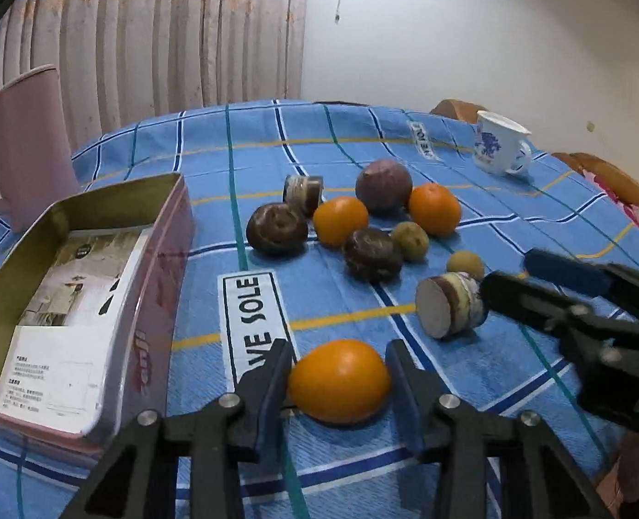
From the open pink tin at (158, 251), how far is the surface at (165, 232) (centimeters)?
They're about 1.7 cm apart.

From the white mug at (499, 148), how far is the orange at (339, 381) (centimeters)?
They're about 46.2 cm apart.

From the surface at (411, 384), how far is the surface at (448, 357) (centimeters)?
They're about 5.9 cm apart.

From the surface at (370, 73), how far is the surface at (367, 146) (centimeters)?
They're about 229.9 cm apart.

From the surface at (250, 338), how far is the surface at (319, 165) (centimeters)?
They're about 25.0 cm apart.

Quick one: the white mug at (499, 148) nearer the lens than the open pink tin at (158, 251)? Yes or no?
no

